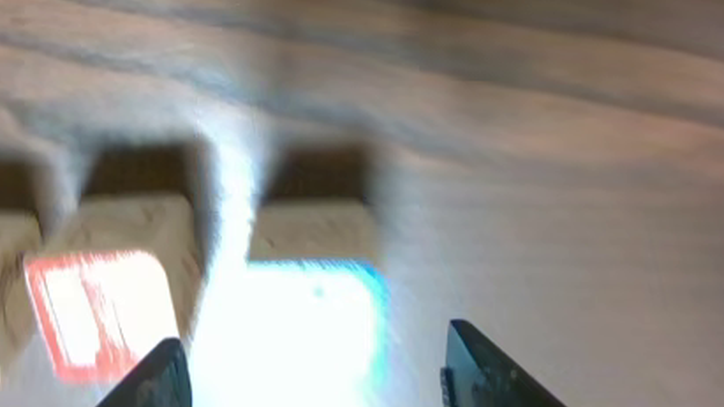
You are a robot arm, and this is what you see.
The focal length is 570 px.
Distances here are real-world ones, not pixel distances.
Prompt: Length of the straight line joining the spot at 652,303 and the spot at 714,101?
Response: As the crow flies, the spot at 652,303 to the spot at 714,101 is 2.2 inches.

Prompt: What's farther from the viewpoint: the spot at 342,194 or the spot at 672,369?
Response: Given the spot at 342,194 and the spot at 672,369, the farther one from the lens is the spot at 672,369.

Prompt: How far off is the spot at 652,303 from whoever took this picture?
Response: The range from the camera to the spot at 652,303 is 6.5 inches.

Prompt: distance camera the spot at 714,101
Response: Along the camera's viewing axis, the spot at 714,101 is 5.6 inches out.

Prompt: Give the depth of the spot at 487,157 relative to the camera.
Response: The spot at 487,157 sits 5.6 inches from the camera.

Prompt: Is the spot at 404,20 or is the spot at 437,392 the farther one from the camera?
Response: As for the spot at 404,20 and the spot at 437,392, the farther away is the spot at 437,392.

